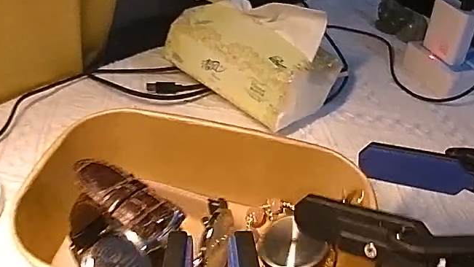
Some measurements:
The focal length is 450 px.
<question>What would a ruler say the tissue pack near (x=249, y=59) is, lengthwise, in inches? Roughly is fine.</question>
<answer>5 in</answer>
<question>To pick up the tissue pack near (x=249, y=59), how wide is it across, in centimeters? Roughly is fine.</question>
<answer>9 cm</answer>
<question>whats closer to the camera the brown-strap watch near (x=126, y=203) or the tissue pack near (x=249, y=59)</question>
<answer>the brown-strap watch</answer>
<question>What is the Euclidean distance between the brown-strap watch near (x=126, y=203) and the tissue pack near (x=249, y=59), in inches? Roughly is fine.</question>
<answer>7 in</answer>
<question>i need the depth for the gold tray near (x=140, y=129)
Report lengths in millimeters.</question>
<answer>253 mm</answer>
